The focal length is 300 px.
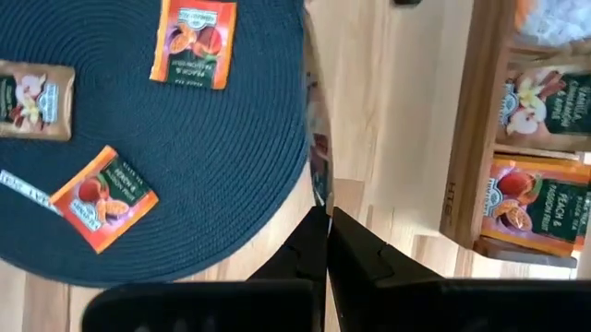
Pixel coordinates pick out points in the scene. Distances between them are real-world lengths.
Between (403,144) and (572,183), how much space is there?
123mm

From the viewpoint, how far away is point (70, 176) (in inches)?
10.50

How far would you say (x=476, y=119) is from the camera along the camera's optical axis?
0.243 meters

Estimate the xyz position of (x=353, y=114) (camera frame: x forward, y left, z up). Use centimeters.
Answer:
(27.0, -4.7, 4.7)

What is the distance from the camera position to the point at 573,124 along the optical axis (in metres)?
0.210

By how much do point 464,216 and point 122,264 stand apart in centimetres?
30.4

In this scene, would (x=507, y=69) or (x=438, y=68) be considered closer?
(x=507, y=69)

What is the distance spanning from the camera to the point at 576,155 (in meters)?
0.214

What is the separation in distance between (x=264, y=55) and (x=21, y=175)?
24.4 centimetres

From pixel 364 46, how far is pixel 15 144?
0.324m

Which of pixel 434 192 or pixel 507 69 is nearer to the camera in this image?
pixel 507 69

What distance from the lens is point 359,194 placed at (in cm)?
27.4

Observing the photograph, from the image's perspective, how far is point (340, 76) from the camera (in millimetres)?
268

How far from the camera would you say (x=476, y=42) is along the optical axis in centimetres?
25.5

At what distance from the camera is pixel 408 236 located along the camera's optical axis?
278mm

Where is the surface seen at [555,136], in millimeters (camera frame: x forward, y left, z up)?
(218, -187, 22)

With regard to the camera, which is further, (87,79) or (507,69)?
(87,79)
